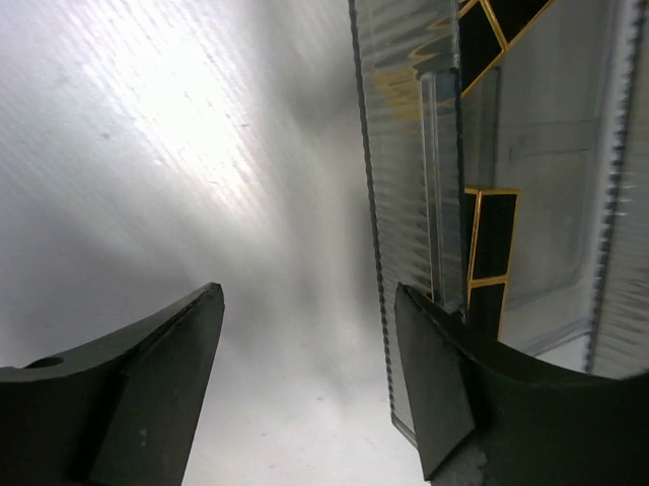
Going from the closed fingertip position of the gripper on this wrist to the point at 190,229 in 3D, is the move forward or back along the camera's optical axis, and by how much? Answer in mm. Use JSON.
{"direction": "forward", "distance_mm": 34}

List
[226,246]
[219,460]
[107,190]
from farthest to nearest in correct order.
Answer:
[219,460] > [226,246] > [107,190]

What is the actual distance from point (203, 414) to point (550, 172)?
0.273 m

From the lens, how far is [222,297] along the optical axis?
0.510 ft

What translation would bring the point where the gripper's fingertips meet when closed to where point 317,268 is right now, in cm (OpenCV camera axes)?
(0.3, -0.6, 6.9)

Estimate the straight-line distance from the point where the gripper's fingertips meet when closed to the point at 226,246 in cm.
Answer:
6.3

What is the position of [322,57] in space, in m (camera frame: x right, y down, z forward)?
(-0.001, -0.094, 0.193)

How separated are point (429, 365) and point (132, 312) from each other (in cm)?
13.8

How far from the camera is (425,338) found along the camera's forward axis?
10.9 centimetres

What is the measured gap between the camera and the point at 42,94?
14.8 cm

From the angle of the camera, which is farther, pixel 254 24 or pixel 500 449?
pixel 254 24

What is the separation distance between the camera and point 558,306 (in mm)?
325

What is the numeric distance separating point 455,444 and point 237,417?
160mm

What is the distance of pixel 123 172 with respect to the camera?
16.6cm

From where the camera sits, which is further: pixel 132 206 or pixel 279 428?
pixel 279 428

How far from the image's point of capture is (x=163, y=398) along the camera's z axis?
0.097m

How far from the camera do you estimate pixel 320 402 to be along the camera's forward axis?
24.0cm

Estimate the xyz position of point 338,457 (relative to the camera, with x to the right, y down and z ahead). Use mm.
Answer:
(9, 135, 256)

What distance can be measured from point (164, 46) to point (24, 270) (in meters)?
0.108

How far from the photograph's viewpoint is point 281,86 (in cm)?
18.8

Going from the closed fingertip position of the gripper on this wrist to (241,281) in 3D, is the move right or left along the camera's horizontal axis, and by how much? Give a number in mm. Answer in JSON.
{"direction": "left", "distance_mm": 36}

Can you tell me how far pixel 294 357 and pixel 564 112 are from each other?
24.4 centimetres

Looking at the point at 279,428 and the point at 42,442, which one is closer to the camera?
the point at 42,442

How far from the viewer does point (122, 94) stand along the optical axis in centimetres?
16.0

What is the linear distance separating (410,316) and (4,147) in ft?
0.526

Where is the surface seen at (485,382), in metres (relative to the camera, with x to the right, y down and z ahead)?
(0.028, 0.024, 0.070)

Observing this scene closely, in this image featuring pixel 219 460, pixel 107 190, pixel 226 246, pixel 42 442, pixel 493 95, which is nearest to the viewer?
pixel 42 442
